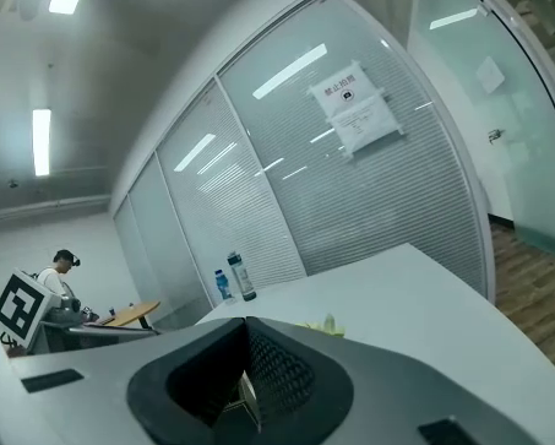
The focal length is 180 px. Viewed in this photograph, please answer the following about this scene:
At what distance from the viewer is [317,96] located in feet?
3.271

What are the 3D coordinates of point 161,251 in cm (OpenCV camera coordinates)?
(-149.2, 38.4, 207.0)

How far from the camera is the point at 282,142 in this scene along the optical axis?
1.157m

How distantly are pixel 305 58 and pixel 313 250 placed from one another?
1.250 m

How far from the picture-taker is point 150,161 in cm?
189.2

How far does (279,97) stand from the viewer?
3.613 ft

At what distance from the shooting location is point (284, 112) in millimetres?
1108

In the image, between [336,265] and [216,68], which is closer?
[336,265]

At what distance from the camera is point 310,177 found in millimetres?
1121

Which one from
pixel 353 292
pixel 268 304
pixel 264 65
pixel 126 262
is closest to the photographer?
pixel 353 292

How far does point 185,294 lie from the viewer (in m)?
1.961

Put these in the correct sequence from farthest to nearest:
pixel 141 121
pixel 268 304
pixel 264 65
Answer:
pixel 141 121 > pixel 264 65 > pixel 268 304

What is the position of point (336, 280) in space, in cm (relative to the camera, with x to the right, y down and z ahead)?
(24.5, 23.4, 73.9)

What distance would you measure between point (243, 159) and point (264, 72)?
65.6 centimetres

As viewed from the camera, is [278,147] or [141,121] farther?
[141,121]

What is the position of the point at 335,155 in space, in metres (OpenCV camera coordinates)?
(0.339, -0.387, 1.036)

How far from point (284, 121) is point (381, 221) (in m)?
0.836

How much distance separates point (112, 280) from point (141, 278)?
0.720 meters

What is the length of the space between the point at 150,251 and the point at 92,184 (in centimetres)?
239.9

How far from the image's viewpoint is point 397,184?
922 millimetres

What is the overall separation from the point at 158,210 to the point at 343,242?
2.032 metres

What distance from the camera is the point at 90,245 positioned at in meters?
2.392

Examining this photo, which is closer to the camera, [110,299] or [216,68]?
[216,68]
